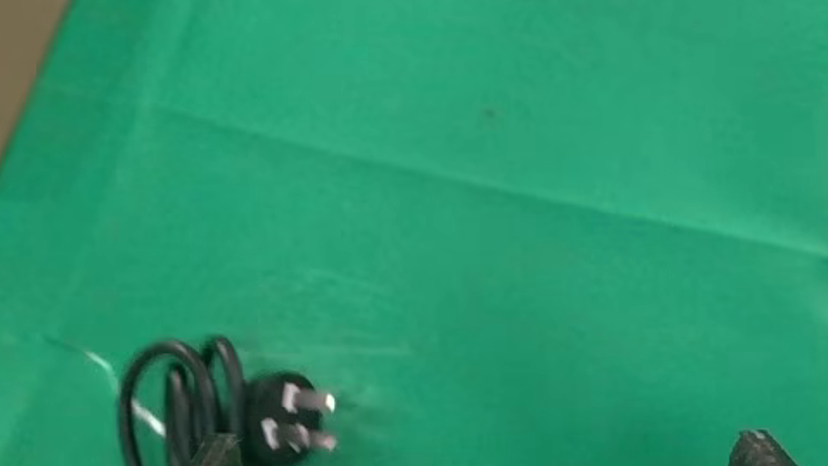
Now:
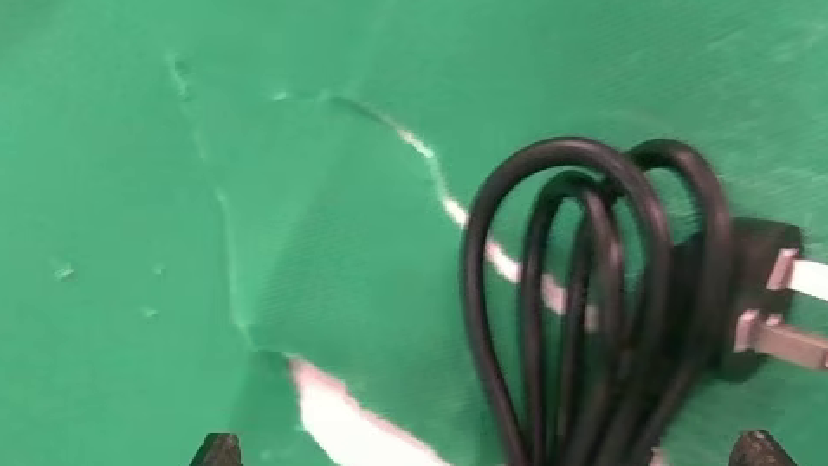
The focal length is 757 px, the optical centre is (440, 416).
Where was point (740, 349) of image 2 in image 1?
[267, 442]
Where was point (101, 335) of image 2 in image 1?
out of view
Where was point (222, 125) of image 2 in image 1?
out of view
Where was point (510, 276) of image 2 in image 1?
[156, 427]
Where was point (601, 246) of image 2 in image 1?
[184, 396]
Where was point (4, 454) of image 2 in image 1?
out of view
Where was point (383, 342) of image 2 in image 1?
out of view
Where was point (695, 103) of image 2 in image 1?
[254, 317]
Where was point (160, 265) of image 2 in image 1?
out of view
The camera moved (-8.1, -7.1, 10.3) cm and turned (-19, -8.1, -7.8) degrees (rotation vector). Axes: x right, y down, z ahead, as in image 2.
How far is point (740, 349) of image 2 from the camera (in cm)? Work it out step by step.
Match in image 1: (267, 442)
Lens distortion: small
Without the rotation = (267, 442) rotated by (19, 8.1, 7.8) degrees = (387, 169)
Parallax in x = 387 - 740 = -353 px
Pixels from centre = 387 - 440 = -53 px
Depth = (focal length * move right - pixels from centre * move ahead) / parallax = (757 * (-8.1) - (-53) * 10.3) / (-353) = (-6131.7 - (-545.9)) / (-353) = -5585.8 / (-353) = 15.8 cm
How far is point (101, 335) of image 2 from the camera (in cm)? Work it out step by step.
Match in image 1: out of view, so can't triangulate
Estimated depth ≈ 23.5 cm
